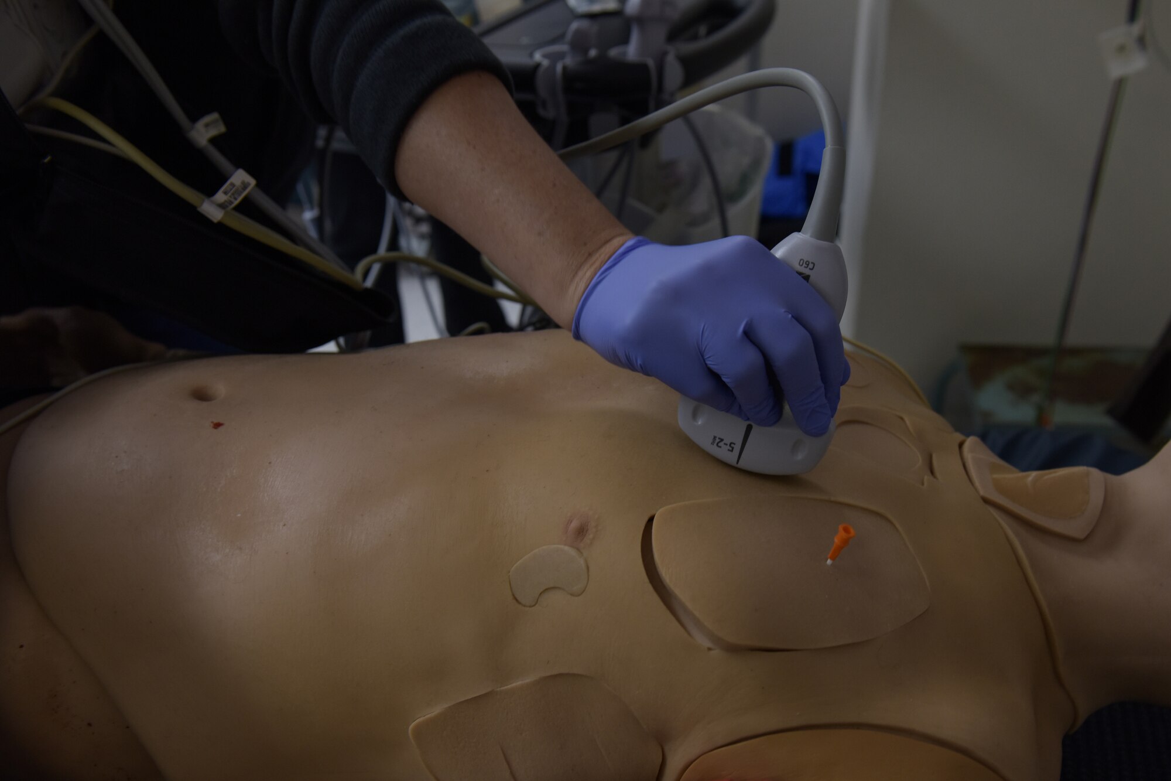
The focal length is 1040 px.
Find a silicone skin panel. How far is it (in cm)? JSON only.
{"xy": [835, 757], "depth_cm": 43.9}
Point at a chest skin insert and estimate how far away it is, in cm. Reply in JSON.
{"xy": [784, 571], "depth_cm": 44.7}
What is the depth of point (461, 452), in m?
0.485
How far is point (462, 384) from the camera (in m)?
0.531
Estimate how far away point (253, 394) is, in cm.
52.4
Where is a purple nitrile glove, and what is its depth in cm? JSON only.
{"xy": [719, 327], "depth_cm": 45.2}
